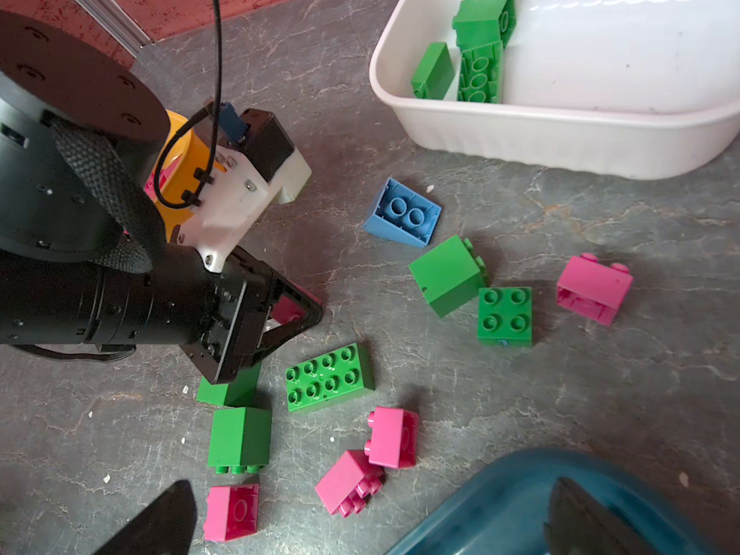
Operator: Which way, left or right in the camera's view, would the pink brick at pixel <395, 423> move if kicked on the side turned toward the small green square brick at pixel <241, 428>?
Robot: Right.
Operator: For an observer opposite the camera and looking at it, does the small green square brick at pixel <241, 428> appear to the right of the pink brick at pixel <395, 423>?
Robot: Yes.
